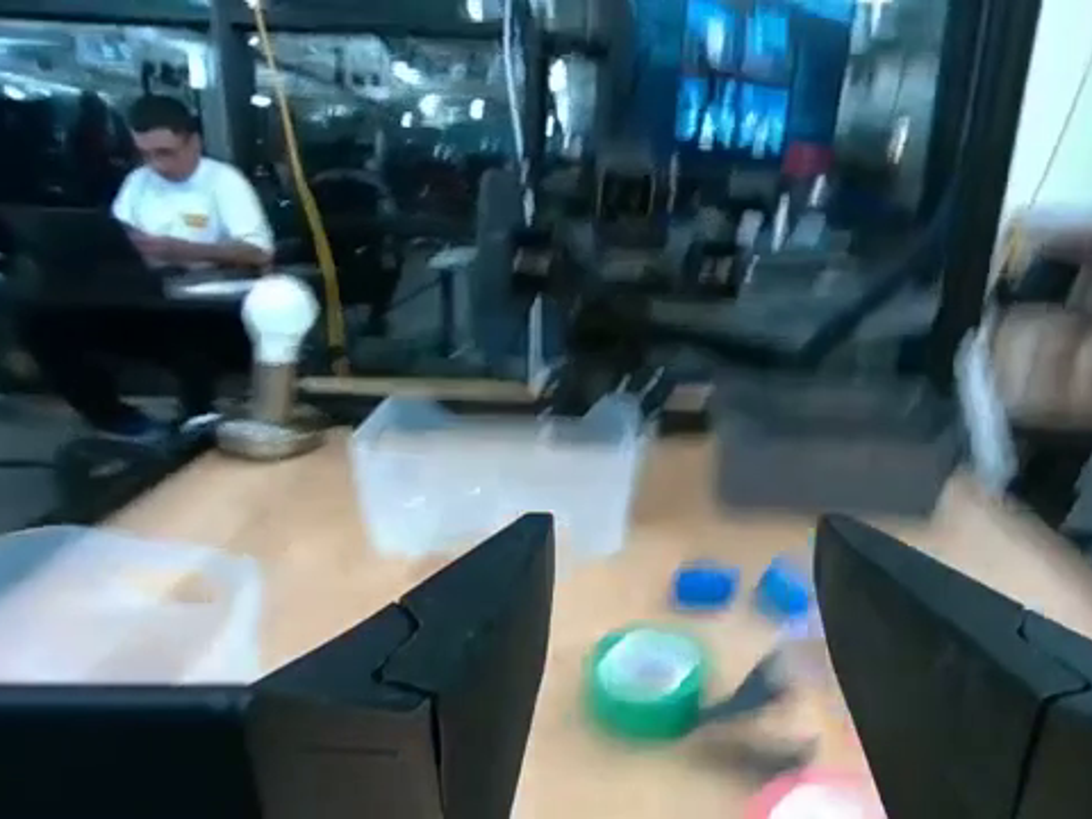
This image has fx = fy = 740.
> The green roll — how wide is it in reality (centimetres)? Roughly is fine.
6 cm
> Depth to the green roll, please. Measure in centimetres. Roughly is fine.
37 cm
